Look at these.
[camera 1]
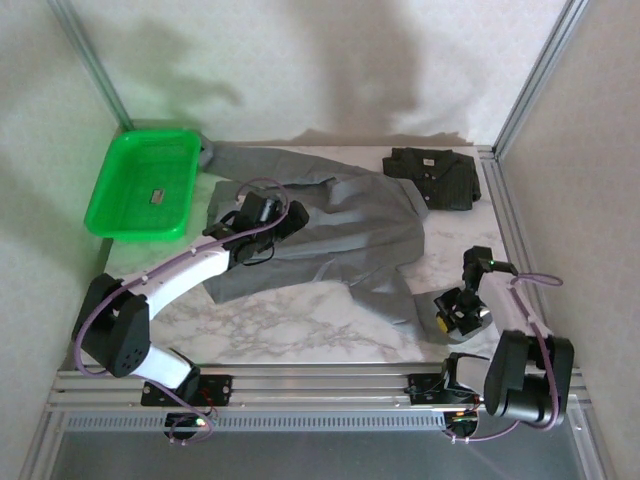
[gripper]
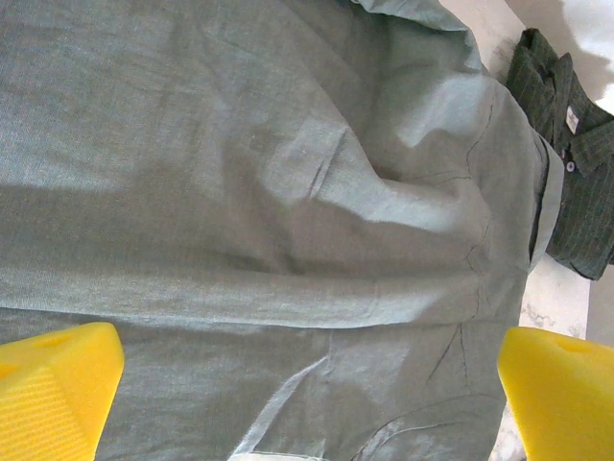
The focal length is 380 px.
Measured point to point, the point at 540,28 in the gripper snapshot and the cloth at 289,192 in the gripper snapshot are 45.7 cm apart.
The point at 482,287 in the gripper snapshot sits 36.3 cm from the camera.
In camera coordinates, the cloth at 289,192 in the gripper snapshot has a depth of 24.0 cm.
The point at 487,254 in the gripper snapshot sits 36.8 cm from the camera.
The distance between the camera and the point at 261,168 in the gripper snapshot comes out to 22.9 cm.
